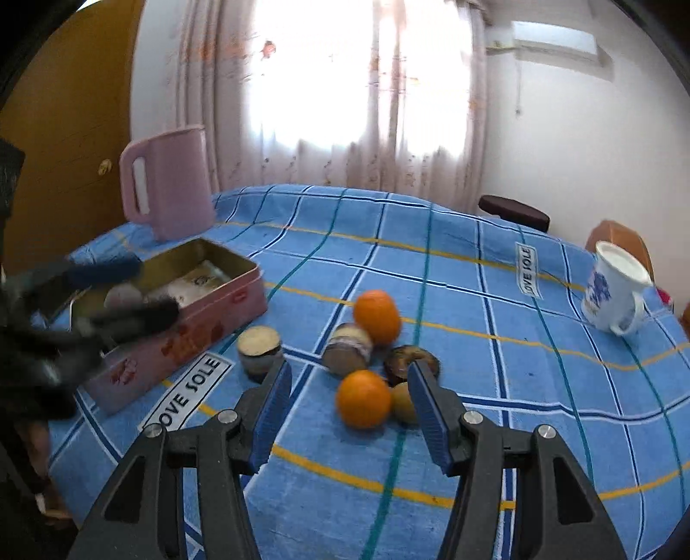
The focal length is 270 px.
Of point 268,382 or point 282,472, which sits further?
point 282,472

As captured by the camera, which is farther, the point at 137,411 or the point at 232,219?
the point at 232,219

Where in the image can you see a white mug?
(613, 293)

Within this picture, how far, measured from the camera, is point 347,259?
34.7 centimetres

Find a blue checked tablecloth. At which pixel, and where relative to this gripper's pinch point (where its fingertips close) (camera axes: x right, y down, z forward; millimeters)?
(431, 280), offset (99, -56, 178)

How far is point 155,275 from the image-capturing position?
0.874ft

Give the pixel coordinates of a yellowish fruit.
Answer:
[403,403]

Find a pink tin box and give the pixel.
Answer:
[207, 302]

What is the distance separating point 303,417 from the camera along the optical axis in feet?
0.523

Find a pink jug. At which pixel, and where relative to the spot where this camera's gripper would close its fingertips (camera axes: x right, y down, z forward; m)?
(173, 181), offset (-0.318, -0.245, 0.239)

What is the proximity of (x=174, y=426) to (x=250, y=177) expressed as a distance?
109.6 cm

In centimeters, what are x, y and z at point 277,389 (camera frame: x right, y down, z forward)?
(-2.7, 3.6, 9.5)

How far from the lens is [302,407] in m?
0.166

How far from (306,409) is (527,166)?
2.537 meters

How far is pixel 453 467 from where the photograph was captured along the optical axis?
0.198 feet

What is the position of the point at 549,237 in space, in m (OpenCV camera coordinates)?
(0.325, -0.096, 0.328)

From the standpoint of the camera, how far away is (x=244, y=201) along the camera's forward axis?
48.6 centimetres

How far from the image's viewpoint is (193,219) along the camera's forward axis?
1.393ft

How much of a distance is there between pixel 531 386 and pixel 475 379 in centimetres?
5.3

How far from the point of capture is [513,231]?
0.342m

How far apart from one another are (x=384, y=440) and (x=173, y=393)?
15.8 centimetres

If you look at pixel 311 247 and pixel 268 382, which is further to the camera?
pixel 311 247
